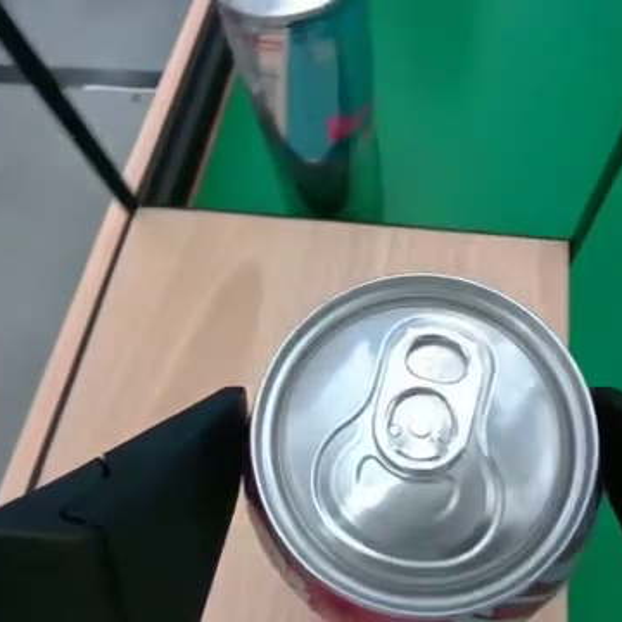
Operator: Tell me the end-effector-frame translation to the tall grey can at column 299, row 40. Measure in centimetres. Round it.
Robot: Left 3 centimetres, up 8 centimetres and forward 12 centimetres.
